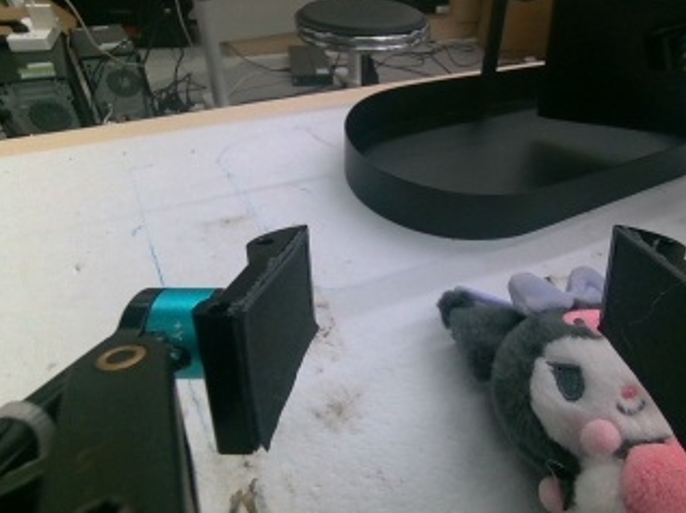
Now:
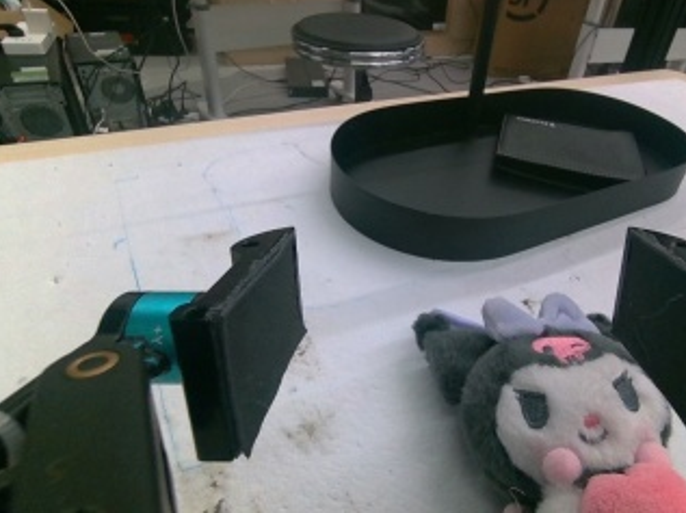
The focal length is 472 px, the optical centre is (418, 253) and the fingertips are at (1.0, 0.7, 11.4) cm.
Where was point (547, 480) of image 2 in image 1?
[585, 452]
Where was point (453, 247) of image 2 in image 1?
[473, 226]
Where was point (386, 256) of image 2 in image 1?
[405, 236]
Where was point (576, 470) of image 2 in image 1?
[616, 441]
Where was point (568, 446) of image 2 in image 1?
[606, 418]
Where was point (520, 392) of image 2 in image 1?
[554, 365]
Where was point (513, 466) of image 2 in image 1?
[550, 439]
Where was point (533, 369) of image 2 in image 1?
[566, 341]
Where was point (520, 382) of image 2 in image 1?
[553, 354]
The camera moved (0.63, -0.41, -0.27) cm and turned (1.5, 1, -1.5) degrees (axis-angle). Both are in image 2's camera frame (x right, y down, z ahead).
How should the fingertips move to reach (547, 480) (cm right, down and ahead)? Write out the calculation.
Same point in image 1: (585, 452)
Lens distortion: small
Without the rotation = (585, 452) rotated by (-1.5, -1, 1.5) degrees = (572, 470)
Parallax in x = 572 - 547 = 25 px
Pixels from centre = 572 - 418 = 154 px
Depth = (focal length × move right - pixels from centre × move ahead) / parallax = (472 × 0.63 - 154 × (-0.27)) / 25 = (297.36 - (-41.58)) / 25 = 338.94 / 25 = 13.6 cm
Right of the camera = (x - centre x) × depth / focal length = (547 - 418) × 13.6 / 472 = 3.7 cm
Down from the camera = (y - centre y) × depth / focal length = (480 - 253) × 13.6 / 472 = 6.5 cm
From the fingertips = (right, down, depth) - fingertips = (3.7, 6.5, 13.6) - (1.0, 0.7, 11.4) = (2.7, 5.8, 2.2) cm
Between the fingers? no
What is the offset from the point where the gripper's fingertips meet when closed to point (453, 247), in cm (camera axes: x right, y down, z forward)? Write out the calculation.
Same point in image 1: (473, 226)
Lens distortion: small
Without the rotation = (473, 226) rotated by (-1.5, -1, 1.5) degrees = (465, 240)
Parallax in x = 465 - 453 = 12 px
Pixels from centre = 465 - 418 = 47 px
Depth = (focal length × move right - pixels from centre × move ahead) / parallax = (472 × 0.63 - 47 × (-0.27)) / 12 = (297.36 - (-12.69)) / 12 = 310.05 / 12 = 25.8 cm
Right of the camera = (x - centre x) × depth / focal length = (453 - 418) × 25.8 / 472 = 1.9 cm
Down from the camera = (y - centre y) × depth / focal length = (247 - 253) × 25.8 / 472 = -0.3 cm
From the fingertips = (right, down, depth) - fingertips = (1.9, -0.3, 25.8) - (1.0, 0.7, 11.4) = (0.9, -1.0, 14.4) cm
Between the fingers? no
